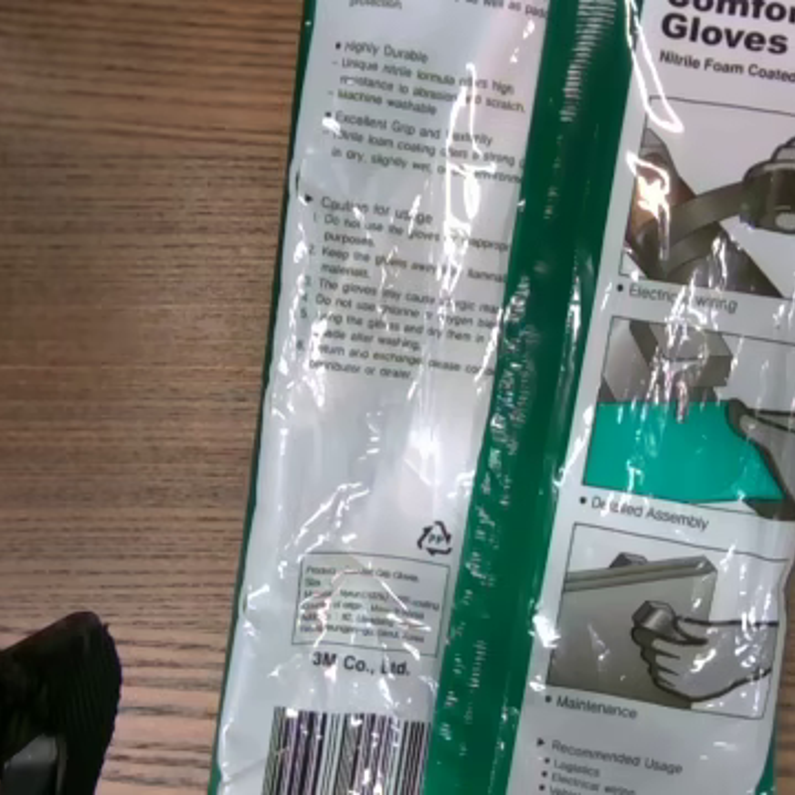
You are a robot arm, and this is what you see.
If the package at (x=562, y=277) must end up exactly halfway across the photo, which way does it travel, right or left?
[a] right
[b] left
=> b
If this photo were rotated 180 degrees, which side would the package be on, left or right?
[a] left
[b] right
=> a
